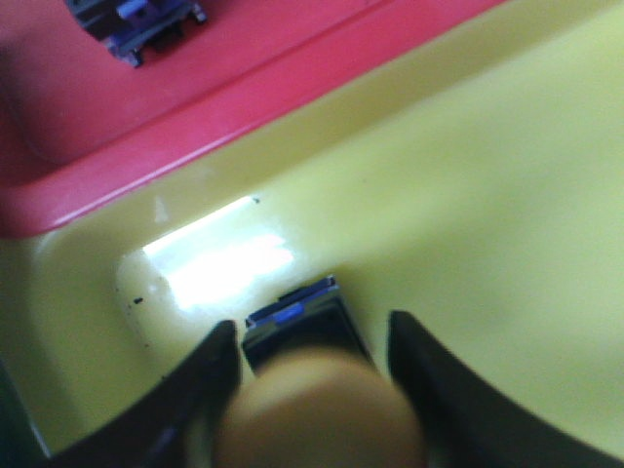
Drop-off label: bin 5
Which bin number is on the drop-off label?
The drop-off label says bin 5.
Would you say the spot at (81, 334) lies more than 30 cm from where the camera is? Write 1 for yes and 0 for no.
0
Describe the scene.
A yellow tray lies next to a red tray, and each has a small dark object with blue-purple parts in it. Blurry dark gripper fingers and a rounded orange-tan shape are at the bottom edge. Bright light reflects off the yellow surface.
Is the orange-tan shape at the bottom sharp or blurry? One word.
Blurry
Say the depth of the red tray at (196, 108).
13 cm.
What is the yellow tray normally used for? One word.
Holding
